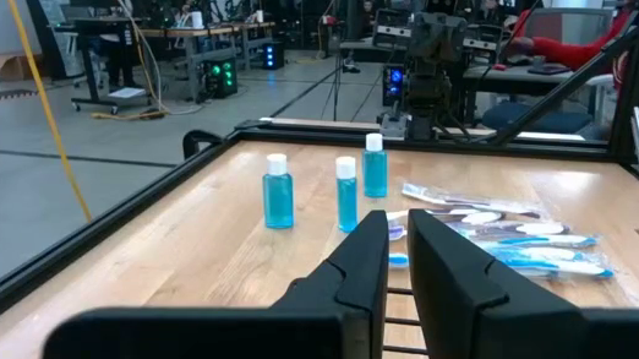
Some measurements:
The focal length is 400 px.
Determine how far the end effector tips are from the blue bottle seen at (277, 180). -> 14.5 in.
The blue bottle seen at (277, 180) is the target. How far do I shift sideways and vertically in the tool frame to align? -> 4.2 in left, then 5.2 in down.
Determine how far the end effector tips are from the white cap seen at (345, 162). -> 13.6 in.
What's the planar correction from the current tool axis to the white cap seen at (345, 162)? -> 1.0 in left, then 4.3 in down.
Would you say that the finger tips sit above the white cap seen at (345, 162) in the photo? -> No.
